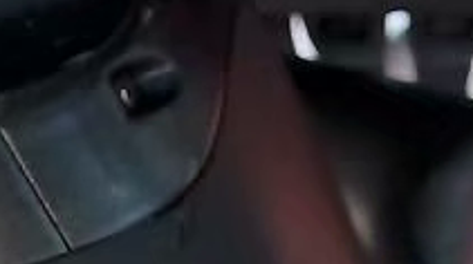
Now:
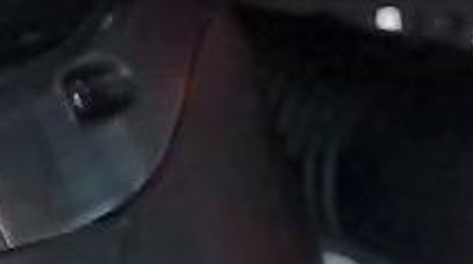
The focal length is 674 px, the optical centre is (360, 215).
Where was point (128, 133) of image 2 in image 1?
moved
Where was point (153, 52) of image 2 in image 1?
moved
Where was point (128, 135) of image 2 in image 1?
moved
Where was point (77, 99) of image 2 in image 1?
moved
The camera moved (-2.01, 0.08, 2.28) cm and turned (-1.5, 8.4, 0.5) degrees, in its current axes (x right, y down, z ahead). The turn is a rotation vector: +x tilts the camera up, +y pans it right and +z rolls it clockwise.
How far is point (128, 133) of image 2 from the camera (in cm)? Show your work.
Same point in image 1: it moved, so can't triangulate
Estimated depth ≈ 5.7 cm
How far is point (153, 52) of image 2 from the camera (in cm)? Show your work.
Same point in image 1: it moved, so can't triangulate
Estimated depth ≈ 5.8 cm
